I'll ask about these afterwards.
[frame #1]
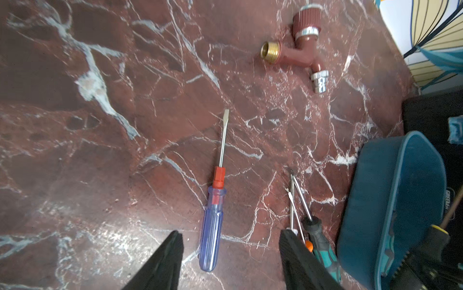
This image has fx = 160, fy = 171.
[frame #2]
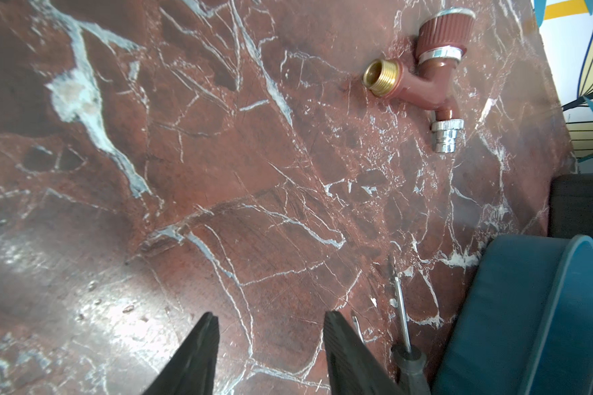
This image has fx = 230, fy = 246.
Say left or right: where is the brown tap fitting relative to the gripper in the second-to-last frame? right
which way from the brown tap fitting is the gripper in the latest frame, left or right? left
